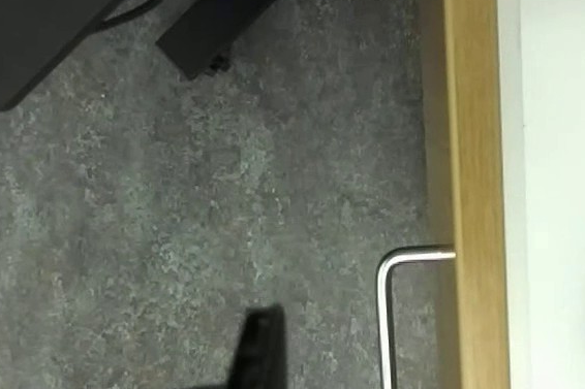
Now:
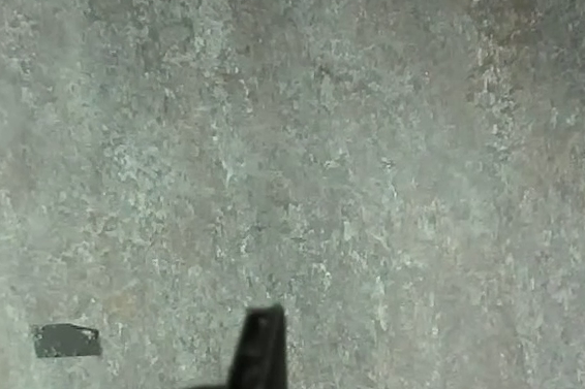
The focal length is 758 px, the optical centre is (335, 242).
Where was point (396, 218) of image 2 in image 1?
[395, 317]
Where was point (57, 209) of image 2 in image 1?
[103, 293]
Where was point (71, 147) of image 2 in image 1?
[123, 241]
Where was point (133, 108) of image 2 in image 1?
[182, 214]
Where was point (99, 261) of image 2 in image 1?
[136, 339]
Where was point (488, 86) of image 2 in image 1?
hidden
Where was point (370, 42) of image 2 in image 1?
[384, 178]
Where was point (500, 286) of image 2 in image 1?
hidden
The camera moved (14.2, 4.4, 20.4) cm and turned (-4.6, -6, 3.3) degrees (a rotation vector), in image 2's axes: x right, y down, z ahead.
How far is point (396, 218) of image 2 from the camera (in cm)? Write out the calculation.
Same point in image 1: (395, 317)
Lens distortion: small
Without the rotation = (395, 317) rotated by (4.6, 6, -3.3) degrees = (478, 251)
Shift in x = 478 - 396 = 82 px
Pixels from centre = 478 - 335 = 143 px
Depth = (focal length * move right - pixels from centre * move ahead) / shift = (758 * 14.2 - 143 * 20.4) / 82 = (10763.6 - 2917.2) / 82 = 7846.4 / 82 = 95.7 cm
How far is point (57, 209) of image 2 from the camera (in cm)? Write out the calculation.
Same point in image 1: (103, 293)
Lens distortion: small
Without the rotation = (103, 293) rotated by (4.6, 6, -3.3) degrees = (189, 242)
Shift in x = 189 - 57 = 132 px
Pixels from centre = 189 - 335 = -146 px
Depth = (focal length * move right - pixels from centre * move ahead) / shift = (758 * 14.2 - (-146) * 20.4) / 132 = (10763.6 - (-2978.4)) / 132 = 13742 / 132 = 104.1 cm
